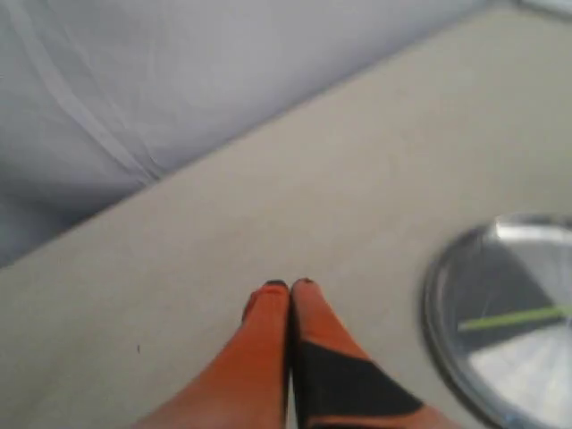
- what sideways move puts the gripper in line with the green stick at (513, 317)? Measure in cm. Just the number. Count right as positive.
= +21.9
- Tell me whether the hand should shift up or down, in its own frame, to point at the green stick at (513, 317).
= down
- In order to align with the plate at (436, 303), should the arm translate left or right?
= right
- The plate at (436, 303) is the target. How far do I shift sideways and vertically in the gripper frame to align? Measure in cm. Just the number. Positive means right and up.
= +15.2, -18.8
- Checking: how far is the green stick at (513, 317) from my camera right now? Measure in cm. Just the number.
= 42.9
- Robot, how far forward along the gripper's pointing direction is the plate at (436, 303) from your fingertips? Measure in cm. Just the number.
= 27.9
